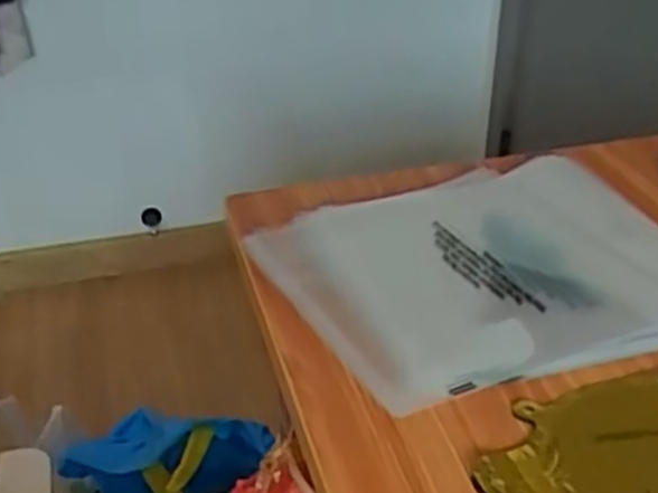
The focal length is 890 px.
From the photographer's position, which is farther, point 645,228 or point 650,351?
point 645,228

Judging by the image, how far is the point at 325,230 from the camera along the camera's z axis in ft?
1.955

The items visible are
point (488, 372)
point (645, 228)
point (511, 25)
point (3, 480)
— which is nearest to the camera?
point (488, 372)

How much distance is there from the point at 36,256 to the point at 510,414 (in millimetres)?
1414

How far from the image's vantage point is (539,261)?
58.6cm

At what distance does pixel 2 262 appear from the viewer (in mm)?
1725

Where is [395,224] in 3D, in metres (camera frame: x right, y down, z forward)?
(0.044, -0.015, 0.598)

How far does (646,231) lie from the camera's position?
564 millimetres

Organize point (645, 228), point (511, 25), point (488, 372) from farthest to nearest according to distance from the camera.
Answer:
point (511, 25) → point (645, 228) → point (488, 372)

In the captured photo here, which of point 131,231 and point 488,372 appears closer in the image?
point 488,372

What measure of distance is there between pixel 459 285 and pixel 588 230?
0.097 metres

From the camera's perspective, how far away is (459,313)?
0.512 m

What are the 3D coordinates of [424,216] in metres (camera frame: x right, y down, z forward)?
(0.064, -0.020, 0.605)

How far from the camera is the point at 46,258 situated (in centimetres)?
172.6

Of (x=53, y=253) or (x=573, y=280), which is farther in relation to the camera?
(x=53, y=253)

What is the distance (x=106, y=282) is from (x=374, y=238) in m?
1.294

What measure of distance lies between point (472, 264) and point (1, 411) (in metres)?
0.764

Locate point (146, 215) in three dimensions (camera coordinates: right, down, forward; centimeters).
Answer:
(-37.4, -6.4, 180.5)

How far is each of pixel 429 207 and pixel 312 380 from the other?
7.36 inches

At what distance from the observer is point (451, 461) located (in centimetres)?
43.1

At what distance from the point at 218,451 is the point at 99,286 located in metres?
0.670

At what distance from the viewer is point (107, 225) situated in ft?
6.188

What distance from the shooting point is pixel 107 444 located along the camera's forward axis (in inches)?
51.11
